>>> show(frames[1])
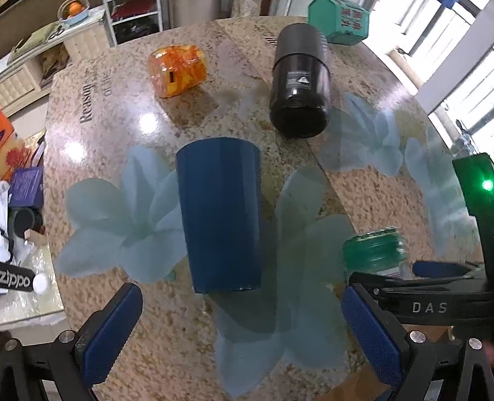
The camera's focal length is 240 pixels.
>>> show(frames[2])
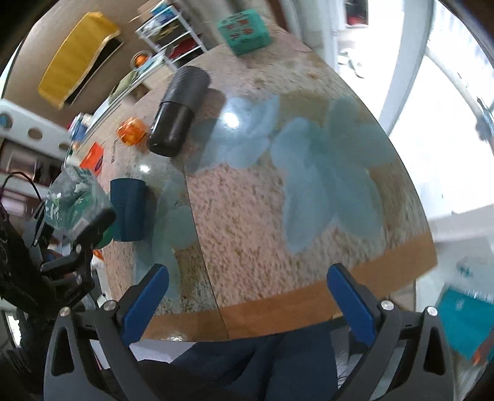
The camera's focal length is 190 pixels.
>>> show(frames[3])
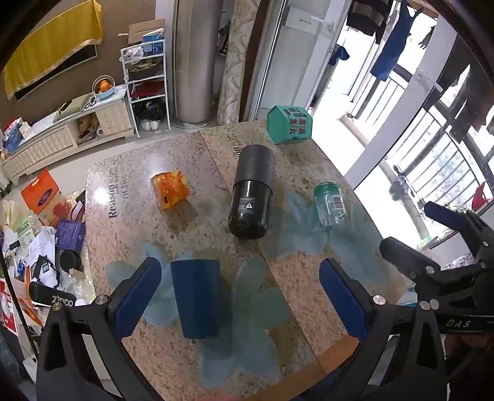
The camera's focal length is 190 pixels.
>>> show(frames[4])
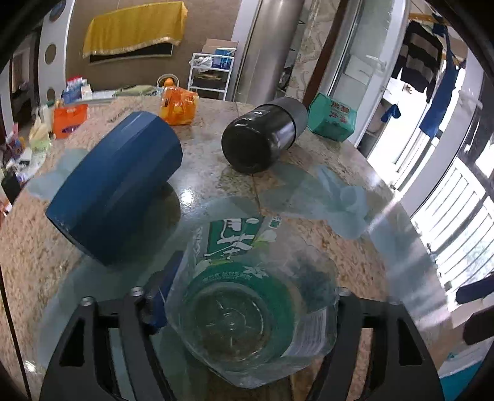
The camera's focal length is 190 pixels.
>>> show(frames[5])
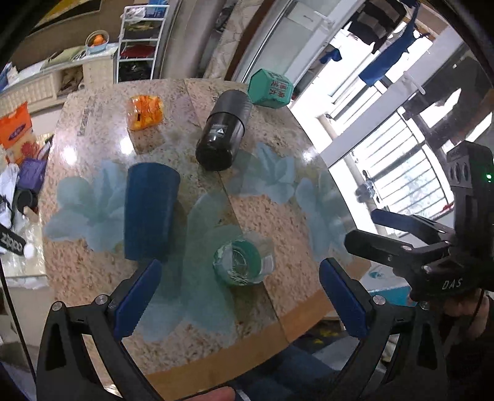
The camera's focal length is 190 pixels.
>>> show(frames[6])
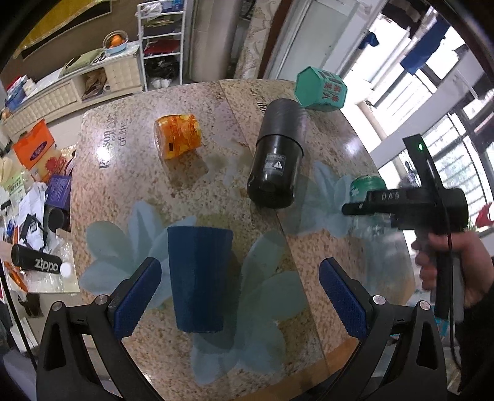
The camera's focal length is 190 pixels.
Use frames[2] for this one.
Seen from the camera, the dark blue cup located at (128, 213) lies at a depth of 11.6in.
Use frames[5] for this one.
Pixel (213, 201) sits 11.8in from the camera.
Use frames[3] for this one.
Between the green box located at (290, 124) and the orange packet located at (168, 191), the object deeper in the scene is the green box.
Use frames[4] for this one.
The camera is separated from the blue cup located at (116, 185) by 3.9in.
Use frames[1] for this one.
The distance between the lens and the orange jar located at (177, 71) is 9.1in.
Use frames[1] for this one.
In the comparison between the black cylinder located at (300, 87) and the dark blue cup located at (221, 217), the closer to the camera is the dark blue cup.
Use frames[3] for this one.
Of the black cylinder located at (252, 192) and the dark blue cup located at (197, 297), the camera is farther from the black cylinder.
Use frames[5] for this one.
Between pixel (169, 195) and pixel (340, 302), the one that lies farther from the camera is pixel (169, 195).
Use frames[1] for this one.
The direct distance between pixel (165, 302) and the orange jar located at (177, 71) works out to 9.4in.
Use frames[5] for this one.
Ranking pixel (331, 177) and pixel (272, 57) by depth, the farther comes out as pixel (272, 57).
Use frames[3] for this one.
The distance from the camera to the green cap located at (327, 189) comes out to 14.3in.
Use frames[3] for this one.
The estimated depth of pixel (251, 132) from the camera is 19.6in.
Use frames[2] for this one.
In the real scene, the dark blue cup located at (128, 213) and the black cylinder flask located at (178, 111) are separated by 8.0in, point to point.
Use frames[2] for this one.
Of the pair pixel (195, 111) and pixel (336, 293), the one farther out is pixel (195, 111).
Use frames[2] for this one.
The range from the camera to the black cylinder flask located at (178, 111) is 11.0in.
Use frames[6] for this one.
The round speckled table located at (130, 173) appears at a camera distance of 9.9in.
